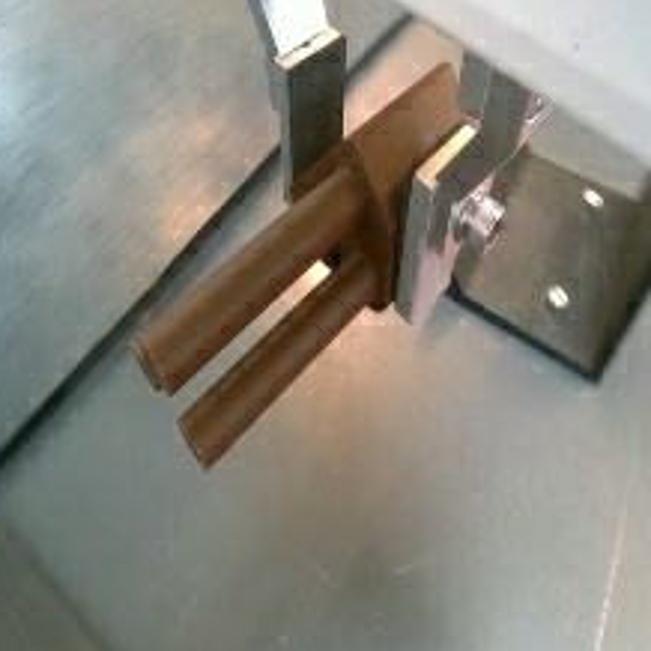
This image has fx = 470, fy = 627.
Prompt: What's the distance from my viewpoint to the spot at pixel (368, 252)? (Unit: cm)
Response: From where the picture was taken, the spot at pixel (368, 252) is about 13.1 cm away.

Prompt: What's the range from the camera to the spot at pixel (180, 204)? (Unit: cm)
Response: From where the picture was taken, the spot at pixel (180, 204) is about 27.8 cm away.

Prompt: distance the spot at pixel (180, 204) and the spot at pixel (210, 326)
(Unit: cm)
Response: The Euclidean distance from the spot at pixel (180, 204) to the spot at pixel (210, 326) measures 19.3 cm.

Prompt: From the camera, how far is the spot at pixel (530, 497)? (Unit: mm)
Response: The camera is separated from the spot at pixel (530, 497) by 211 mm.

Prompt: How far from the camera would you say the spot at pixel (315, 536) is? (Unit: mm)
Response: Along the camera's viewing axis, the spot at pixel (315, 536) is 204 mm out.

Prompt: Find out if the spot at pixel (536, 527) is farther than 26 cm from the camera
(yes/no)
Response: No

